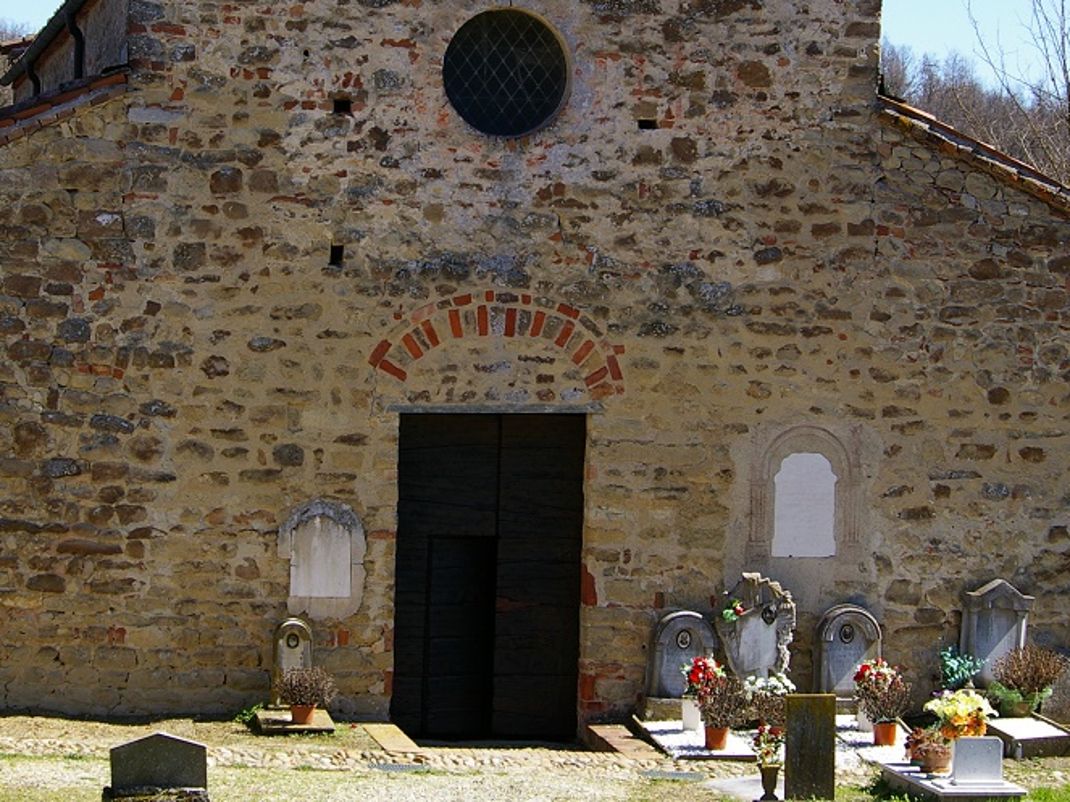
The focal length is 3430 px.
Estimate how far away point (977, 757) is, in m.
25.650
